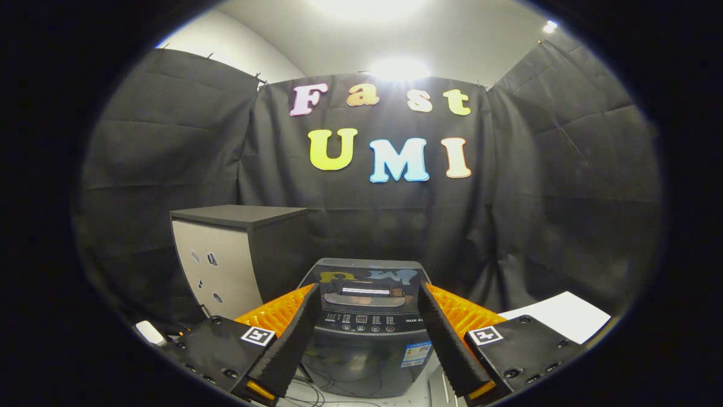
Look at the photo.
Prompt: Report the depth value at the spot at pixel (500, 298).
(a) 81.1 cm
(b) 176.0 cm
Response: (a)

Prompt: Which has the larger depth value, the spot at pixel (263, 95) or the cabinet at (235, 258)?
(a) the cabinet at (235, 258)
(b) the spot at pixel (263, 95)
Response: (b)

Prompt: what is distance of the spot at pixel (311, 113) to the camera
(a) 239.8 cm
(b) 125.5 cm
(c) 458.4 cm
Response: (b)

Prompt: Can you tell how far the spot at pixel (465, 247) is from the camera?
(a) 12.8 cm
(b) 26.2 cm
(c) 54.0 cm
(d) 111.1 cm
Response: (d)

